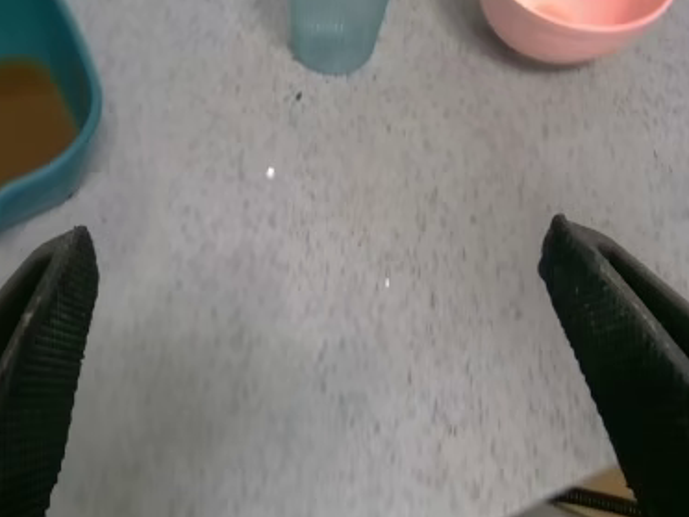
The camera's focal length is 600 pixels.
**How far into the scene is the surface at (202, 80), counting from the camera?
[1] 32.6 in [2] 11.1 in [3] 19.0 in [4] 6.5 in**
3

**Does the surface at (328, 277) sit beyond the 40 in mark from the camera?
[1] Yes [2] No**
2

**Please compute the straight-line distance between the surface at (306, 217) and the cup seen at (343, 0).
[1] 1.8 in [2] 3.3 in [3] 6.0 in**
3

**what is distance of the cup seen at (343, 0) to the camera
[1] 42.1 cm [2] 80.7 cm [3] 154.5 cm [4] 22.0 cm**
1

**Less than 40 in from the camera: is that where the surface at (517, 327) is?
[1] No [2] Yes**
2

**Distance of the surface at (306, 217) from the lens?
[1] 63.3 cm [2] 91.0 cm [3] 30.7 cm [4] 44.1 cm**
4

